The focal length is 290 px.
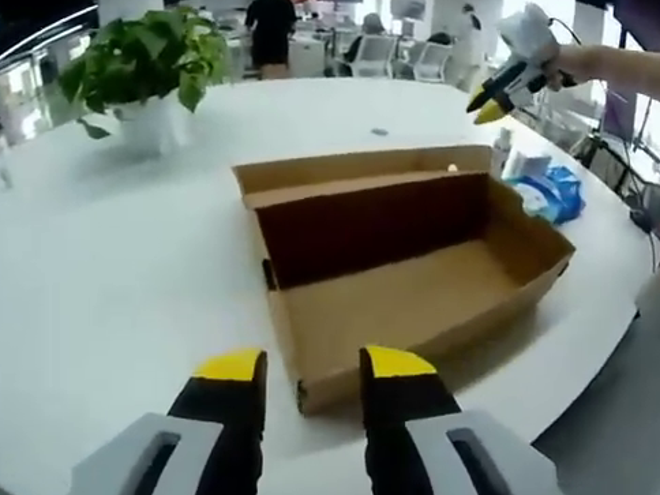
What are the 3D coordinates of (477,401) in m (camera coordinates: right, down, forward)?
(0.131, 0.138, 0.204)

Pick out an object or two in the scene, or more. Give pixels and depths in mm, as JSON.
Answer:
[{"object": "tabletop", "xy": [74, 267], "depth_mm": 266}, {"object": "shoe box", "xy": [413, 273], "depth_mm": 307}, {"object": "blue soft pack", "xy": [552, 190], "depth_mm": 396}]

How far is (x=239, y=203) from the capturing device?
1.247 ft

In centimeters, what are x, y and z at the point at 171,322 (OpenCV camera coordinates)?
(-15.2, 7.6, 24.2)

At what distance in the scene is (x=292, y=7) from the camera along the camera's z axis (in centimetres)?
196.4

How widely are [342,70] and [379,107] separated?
7.451 feet

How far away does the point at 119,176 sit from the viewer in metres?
0.423

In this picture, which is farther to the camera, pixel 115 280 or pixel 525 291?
pixel 115 280

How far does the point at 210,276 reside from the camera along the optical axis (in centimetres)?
28.8

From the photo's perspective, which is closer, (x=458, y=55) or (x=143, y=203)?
(x=143, y=203)

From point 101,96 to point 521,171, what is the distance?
0.781 meters

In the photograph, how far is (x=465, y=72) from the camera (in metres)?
2.936

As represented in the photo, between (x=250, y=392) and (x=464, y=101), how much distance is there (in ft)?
3.851

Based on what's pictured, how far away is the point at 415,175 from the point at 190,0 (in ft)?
22.674

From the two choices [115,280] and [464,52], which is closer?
[115,280]

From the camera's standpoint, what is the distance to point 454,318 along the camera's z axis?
10.44 inches

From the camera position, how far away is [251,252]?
31.7 centimetres

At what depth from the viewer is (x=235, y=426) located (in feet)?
0.211
